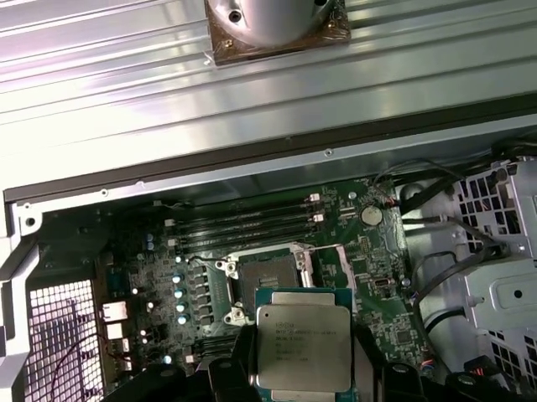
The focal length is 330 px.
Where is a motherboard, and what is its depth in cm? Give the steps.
Location: (187, 271)
Endpoints: (109, 302), (408, 270)
Size in pixels = sqrt((408 - 109)^2 + (302 - 270)^2) = 301 px
Actual size: about 29.4 cm
Distance from the camera = focal length * actual size / size in pixels = 330 * 29.4 / 301 = 32.2 cm
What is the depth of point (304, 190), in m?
0.34
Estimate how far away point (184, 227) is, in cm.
34.2
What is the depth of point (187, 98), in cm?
38.6
